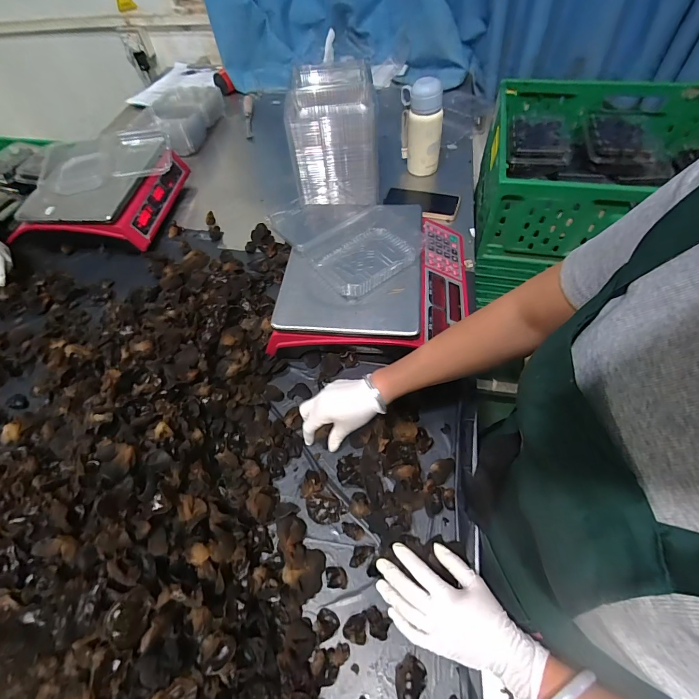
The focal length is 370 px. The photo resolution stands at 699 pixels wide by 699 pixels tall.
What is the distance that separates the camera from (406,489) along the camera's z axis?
0.50 meters

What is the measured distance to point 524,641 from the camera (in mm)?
376

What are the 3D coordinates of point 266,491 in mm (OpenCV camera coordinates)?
(-113, 192, 497)

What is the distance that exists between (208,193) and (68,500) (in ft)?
2.47

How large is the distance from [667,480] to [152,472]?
0.48m

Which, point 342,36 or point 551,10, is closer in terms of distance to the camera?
point 551,10

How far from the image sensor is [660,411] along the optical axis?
0.21 meters

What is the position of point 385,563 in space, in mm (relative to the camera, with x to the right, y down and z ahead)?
(44, 259, 444)

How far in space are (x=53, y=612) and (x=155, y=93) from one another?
1.53m

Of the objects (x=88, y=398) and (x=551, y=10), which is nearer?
(x=88, y=398)

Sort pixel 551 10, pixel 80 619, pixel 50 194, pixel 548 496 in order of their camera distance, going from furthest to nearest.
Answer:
pixel 551 10
pixel 50 194
pixel 80 619
pixel 548 496

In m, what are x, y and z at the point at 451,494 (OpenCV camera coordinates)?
(0.136, 0.194, 0.492)

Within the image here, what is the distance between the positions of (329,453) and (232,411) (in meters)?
0.17

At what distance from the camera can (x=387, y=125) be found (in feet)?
3.45

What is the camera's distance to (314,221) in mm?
658

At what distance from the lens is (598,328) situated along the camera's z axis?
259 mm

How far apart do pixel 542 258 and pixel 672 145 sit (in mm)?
492

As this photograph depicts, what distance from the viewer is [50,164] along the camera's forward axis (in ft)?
2.79

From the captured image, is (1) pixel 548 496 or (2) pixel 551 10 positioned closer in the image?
(1) pixel 548 496

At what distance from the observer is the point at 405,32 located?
1.10 metres

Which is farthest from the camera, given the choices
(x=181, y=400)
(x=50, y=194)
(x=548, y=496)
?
(x=50, y=194)

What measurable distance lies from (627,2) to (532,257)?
822 millimetres

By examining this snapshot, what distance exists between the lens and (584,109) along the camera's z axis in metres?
0.88
